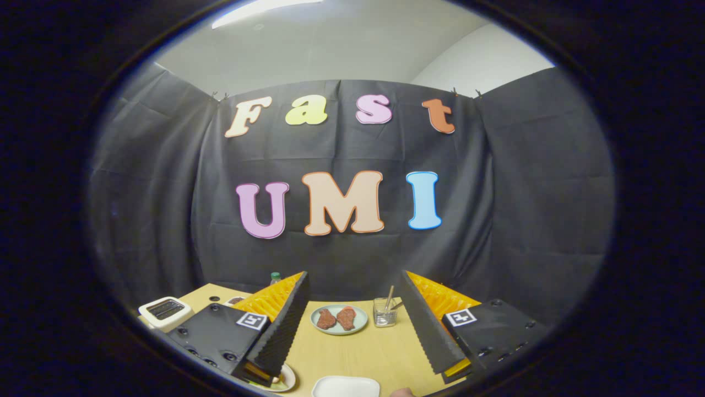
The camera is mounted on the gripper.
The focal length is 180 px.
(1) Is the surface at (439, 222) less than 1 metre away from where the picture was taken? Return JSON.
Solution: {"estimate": true}
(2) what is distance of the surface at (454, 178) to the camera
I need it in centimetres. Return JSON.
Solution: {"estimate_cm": 79.8}
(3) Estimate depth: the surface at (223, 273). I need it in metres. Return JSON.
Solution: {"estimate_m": 0.707}
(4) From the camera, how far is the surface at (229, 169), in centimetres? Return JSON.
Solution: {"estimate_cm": 75.3}
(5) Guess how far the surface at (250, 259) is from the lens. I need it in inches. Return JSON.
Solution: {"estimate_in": 28.9}
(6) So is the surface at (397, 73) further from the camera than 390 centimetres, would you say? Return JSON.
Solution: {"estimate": false}
